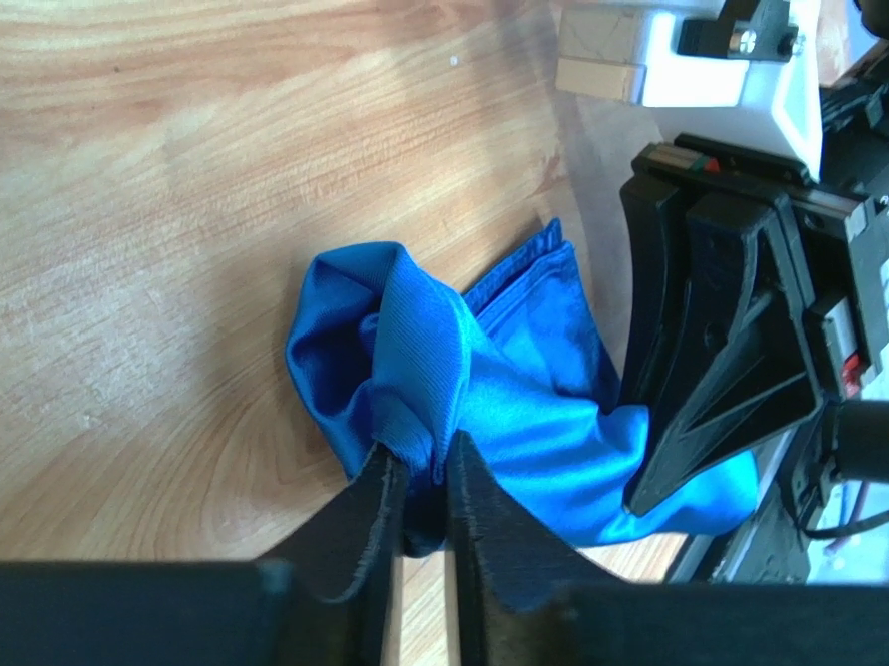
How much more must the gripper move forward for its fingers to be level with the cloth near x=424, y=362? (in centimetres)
1

